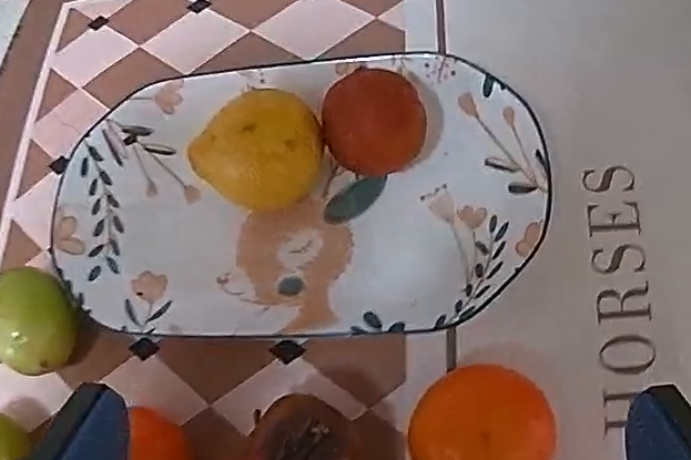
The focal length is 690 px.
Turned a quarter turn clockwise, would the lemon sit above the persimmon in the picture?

yes

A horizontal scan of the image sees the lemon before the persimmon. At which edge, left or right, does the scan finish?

right

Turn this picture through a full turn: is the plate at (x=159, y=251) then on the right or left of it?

left

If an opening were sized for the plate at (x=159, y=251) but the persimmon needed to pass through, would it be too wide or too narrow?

too wide

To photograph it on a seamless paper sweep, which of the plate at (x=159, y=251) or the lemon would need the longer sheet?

the plate

